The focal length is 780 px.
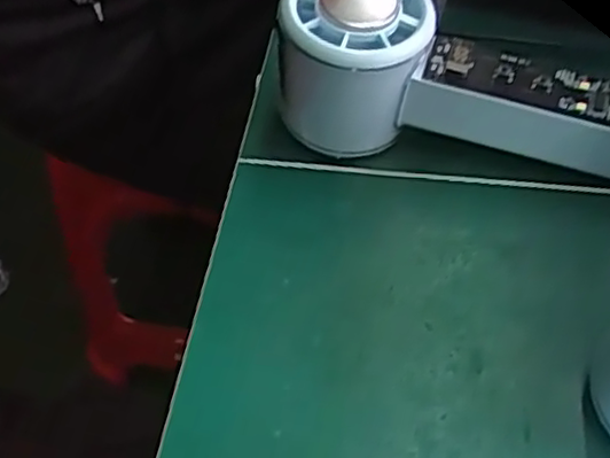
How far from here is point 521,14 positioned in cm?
38.7

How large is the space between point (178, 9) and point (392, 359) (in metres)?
0.384

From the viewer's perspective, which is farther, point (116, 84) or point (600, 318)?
point (116, 84)

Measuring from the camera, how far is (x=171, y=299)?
3.030ft

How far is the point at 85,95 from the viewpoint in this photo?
0.573 metres

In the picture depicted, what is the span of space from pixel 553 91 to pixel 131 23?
0.352 meters

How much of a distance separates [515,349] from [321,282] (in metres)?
0.074

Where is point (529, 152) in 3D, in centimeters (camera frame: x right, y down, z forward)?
(9.0, -3.1, 31.3)

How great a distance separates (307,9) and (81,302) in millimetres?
712

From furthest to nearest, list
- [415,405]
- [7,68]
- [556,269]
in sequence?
[7,68]
[556,269]
[415,405]

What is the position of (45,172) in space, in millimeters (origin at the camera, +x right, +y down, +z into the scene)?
(-263, -57, 797)

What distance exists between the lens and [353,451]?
257 millimetres

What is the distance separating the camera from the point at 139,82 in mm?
566

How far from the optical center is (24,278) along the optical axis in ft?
2.991

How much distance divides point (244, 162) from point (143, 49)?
0.272 metres

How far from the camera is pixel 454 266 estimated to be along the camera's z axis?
294 mm

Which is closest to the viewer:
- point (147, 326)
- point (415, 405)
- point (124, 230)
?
point (415, 405)

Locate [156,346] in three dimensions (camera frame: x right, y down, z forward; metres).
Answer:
(-0.185, 0.146, 0.977)

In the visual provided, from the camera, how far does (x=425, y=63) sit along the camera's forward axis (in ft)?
0.989

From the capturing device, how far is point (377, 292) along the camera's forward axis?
0.287 metres

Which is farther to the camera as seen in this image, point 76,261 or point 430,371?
point 76,261

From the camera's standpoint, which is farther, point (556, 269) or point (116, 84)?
point (116, 84)

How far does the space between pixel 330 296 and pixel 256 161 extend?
0.075 m
